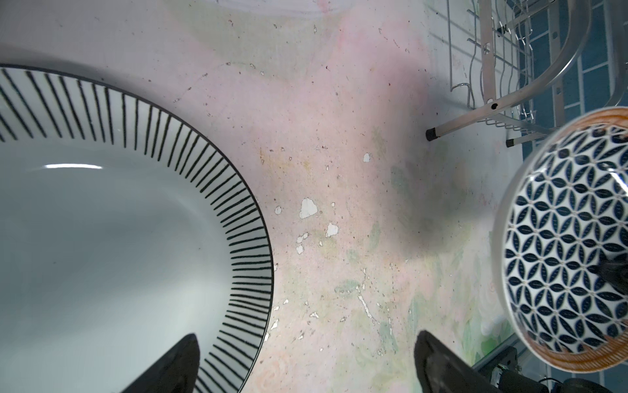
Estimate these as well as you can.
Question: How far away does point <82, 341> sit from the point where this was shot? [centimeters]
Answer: Estimated at 12.8 centimeters.

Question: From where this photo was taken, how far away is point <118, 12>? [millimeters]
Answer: Around 144 millimeters.

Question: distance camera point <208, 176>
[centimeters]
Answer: Approximately 14.4 centimeters.

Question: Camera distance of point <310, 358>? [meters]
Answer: The depth is 0.208 meters.

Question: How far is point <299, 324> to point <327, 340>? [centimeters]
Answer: Best guess: 3.8 centimeters.

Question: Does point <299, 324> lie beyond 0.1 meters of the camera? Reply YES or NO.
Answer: YES

